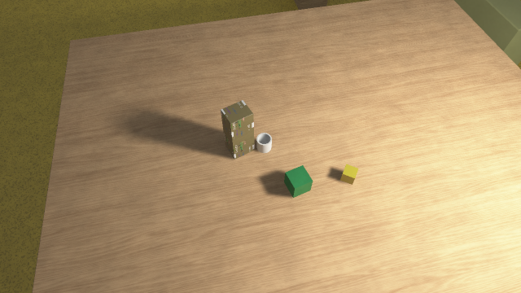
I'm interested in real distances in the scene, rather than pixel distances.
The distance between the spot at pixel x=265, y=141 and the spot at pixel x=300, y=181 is 16.0 centimeters.
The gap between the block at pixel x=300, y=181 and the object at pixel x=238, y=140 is 11.6 centimeters.
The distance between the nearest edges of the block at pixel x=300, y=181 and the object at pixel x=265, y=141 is 9.2 centimeters.
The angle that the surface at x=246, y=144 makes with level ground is 90 degrees.
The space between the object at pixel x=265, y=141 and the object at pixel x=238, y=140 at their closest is 0.7 centimeters.
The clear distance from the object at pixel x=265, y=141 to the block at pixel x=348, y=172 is 18.4 centimeters.
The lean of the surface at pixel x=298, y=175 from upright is 90 degrees.
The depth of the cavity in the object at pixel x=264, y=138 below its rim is 2.8 centimeters.
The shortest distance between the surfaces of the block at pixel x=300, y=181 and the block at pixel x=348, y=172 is 7.8 centimeters.
